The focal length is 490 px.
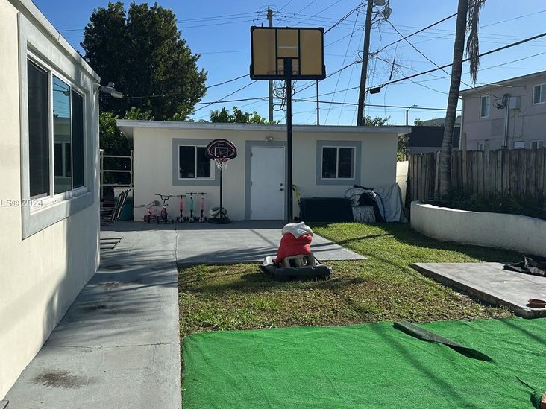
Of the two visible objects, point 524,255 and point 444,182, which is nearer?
point 524,255

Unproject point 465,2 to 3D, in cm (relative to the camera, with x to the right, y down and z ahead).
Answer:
(477, -500, 1239)

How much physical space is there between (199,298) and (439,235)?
697 cm

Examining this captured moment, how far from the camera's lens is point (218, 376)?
389 centimetres

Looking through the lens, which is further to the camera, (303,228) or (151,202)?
(151,202)

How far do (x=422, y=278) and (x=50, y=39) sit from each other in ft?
18.7

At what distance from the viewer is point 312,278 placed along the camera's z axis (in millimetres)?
7161

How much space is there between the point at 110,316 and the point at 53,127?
2105 mm

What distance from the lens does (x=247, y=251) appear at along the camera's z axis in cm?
949

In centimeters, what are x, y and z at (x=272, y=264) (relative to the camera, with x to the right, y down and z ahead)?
(-1, 90, 745)

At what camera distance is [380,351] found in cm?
445

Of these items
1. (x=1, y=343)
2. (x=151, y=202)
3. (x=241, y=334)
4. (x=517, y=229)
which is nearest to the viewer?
(x=1, y=343)

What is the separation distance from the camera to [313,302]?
600 centimetres

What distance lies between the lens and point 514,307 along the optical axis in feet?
18.7

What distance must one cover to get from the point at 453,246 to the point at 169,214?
25.5 feet

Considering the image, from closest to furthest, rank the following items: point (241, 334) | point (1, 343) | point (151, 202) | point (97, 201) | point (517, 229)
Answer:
point (1, 343), point (241, 334), point (97, 201), point (517, 229), point (151, 202)

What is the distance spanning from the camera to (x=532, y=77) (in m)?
23.3

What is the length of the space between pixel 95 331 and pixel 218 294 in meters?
1.80

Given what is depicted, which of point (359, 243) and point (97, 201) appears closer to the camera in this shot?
point (97, 201)

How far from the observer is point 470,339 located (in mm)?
4776

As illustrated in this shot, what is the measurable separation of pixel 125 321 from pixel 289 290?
2237 mm

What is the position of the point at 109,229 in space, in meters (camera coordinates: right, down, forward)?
(-4.13, 0.64, 12.34)

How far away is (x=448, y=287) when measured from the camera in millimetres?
6753
